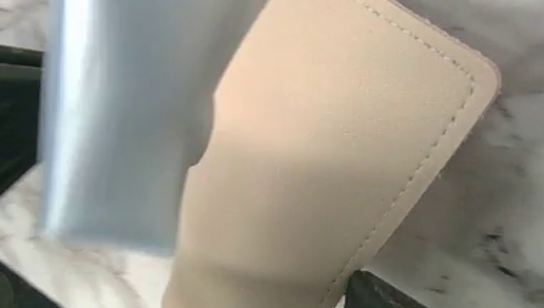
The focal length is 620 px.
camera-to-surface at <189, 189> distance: 159 mm
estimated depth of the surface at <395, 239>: 177 mm
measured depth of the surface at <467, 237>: 163 mm
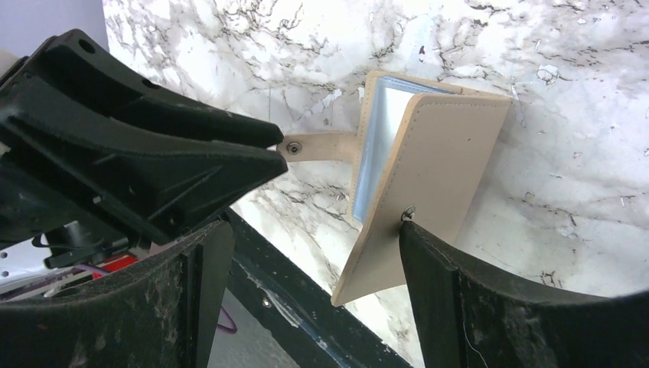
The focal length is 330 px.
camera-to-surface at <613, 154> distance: 136 mm
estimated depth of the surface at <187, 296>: 101 mm
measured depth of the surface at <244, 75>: 291 mm
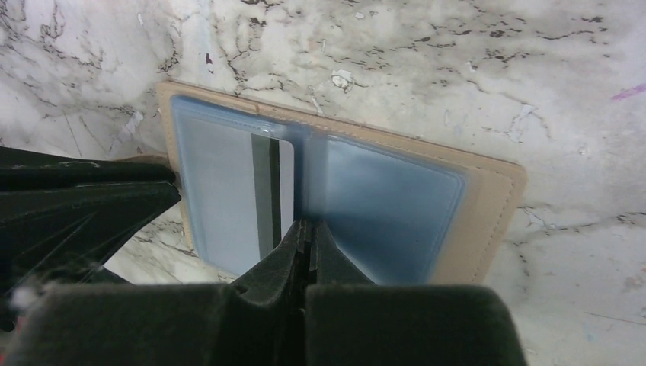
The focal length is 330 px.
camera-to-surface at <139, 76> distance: 163 mm
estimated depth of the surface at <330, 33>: 112 mm
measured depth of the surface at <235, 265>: 191 mm
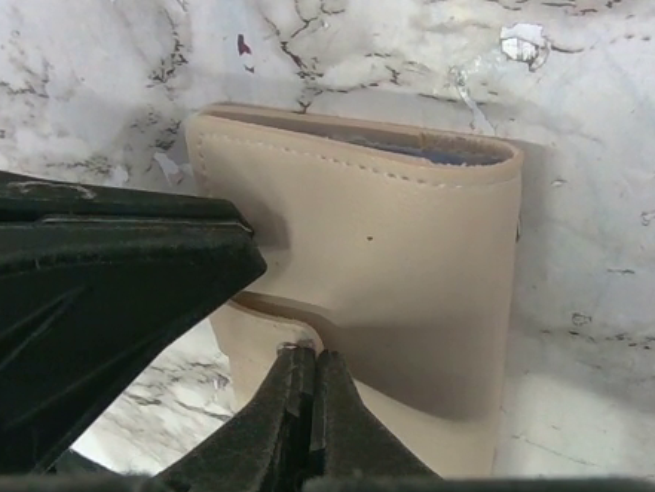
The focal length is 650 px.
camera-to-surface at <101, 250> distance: 116 mm
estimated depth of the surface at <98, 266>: 117 mm
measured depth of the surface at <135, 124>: 174 mm
